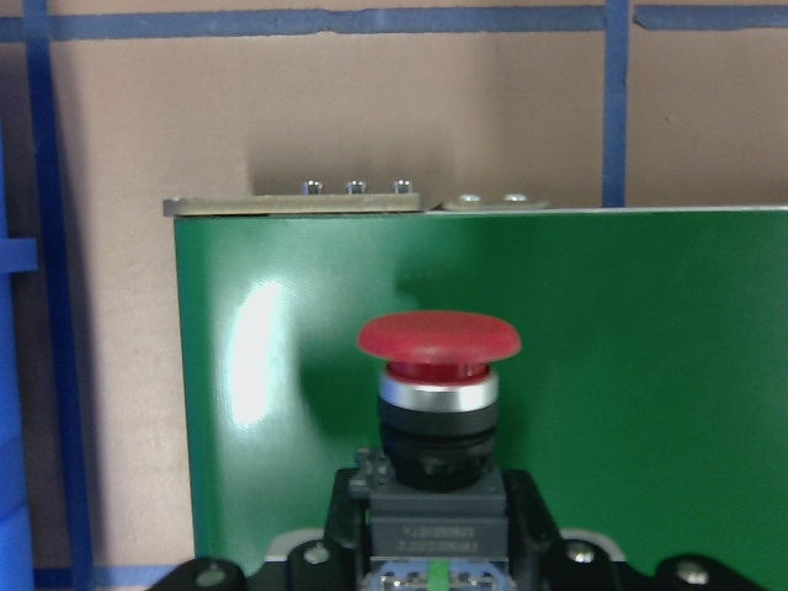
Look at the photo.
**Fingertips to the red mushroom-capped push-button near (427,345), what's the distance?
A: 33 millimetres
B: 52 millimetres**
B

